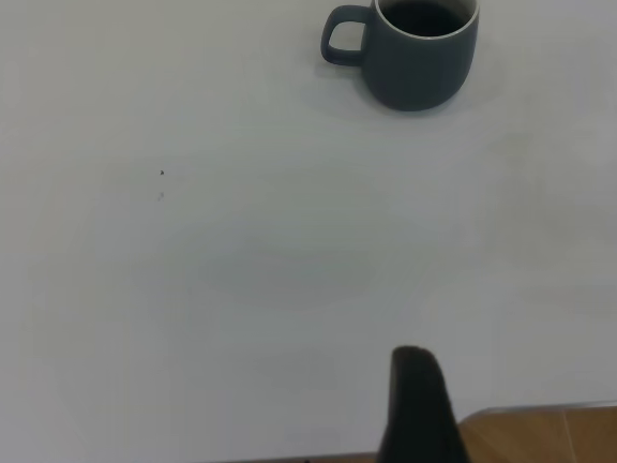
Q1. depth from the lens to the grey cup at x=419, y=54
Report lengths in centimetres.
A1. 52.6

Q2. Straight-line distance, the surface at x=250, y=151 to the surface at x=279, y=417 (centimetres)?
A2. 23.0

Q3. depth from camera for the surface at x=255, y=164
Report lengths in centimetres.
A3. 56.6

